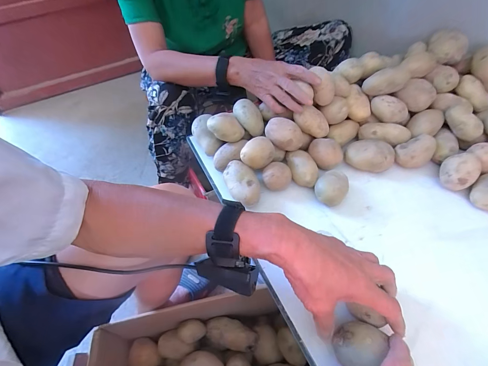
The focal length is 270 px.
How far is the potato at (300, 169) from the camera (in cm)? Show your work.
Edge pixels: (297, 150), (310, 188)
Actual size ≈ 7.2 cm
Size in pixels = √((310 − 297)² + (188 − 150)²) = 40 px
Distance from the camera = focal length × actual size ÷ size in pixels = 270 × 7.2 ÷ 40 = 48.6 cm
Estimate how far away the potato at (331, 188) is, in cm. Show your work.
Edge pixels: (331, 170), (331, 207)
Actual size ≈ 6.2 cm
Size in pixels = 207 − 170 = 37 px
Distance from the camera = focal length × actual size ÷ size in pixels = 270 × 6.2 ÷ 37 = 45.2 cm
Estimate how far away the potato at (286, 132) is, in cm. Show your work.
Edge pixels: (264, 133), (302, 133)
Actual size ≈ 6.8 cm
Size in pixels = 302 − 264 = 38 px
Distance from the camera = focal length × actual size ÷ size in pixels = 270 × 6.8 ÷ 38 = 48.3 cm
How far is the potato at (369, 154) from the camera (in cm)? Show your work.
Edge pixels: (344, 156), (395, 156)
Actual size ≈ 9.2 cm
Size in pixels = 395 − 344 = 51 px
Distance from the camera = focal length × actual size ÷ size in pixels = 270 × 9.2 ÷ 51 = 48.7 cm
